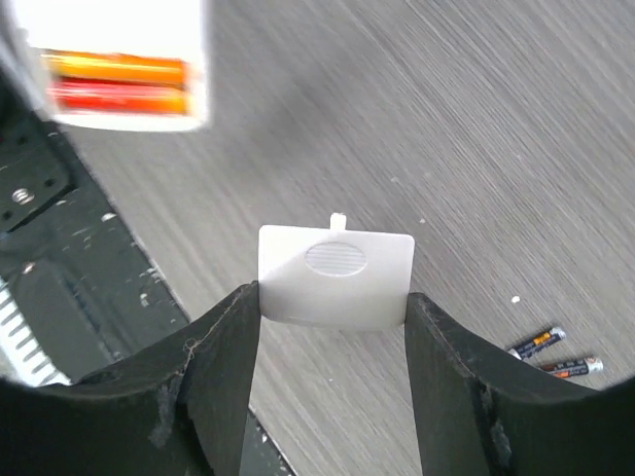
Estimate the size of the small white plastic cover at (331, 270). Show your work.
Actual span ≈ 4.9 cm
Edges: (259, 265), (409, 277)
Span in pixels = sqrt((409 - 259)^2 + (277 - 265)^2) = 150 px
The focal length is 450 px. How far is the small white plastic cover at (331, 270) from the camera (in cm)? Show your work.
Distance from the camera = focal length * actual span / span in pixels = 450 * 4.9 / 150 = 14.7 cm
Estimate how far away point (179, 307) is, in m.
0.319
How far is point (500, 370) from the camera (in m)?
0.081
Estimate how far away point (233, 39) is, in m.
0.327
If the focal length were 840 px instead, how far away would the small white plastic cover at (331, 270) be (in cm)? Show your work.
Distance from the camera = focal length * actual span / span in pixels = 840 * 4.9 / 150 = 27.4 cm
